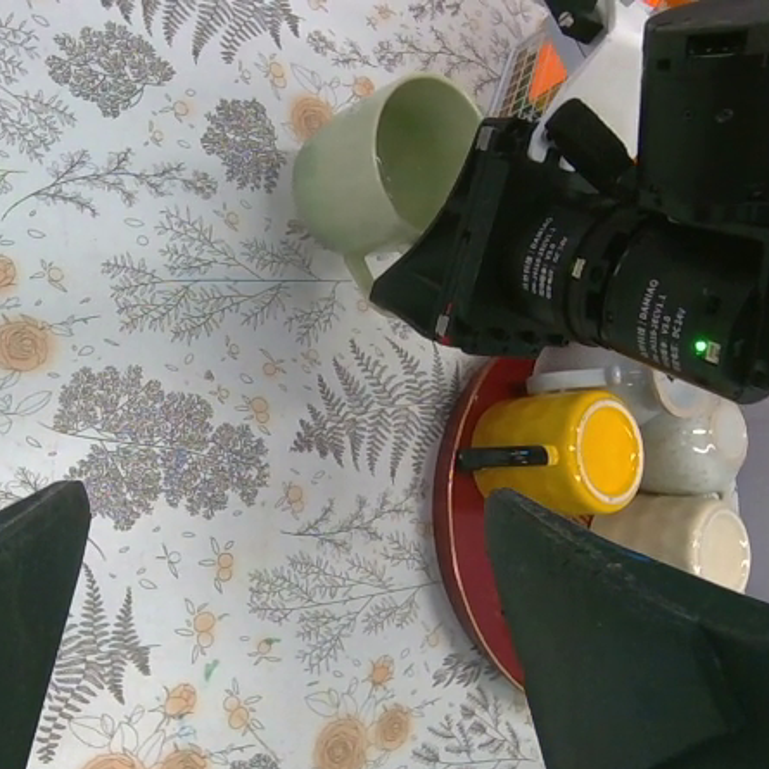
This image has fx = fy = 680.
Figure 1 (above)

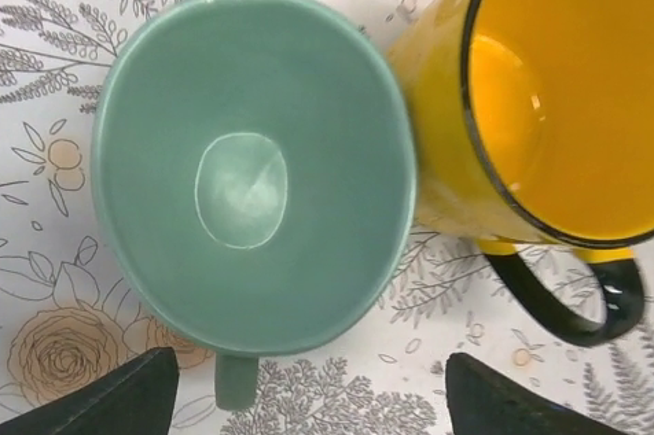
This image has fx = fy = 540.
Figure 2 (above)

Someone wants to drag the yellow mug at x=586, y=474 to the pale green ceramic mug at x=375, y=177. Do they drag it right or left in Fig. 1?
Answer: Left
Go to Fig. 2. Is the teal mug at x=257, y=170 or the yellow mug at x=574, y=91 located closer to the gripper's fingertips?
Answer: The teal mug
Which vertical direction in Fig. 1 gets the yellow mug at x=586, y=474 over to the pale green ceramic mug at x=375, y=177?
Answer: Up
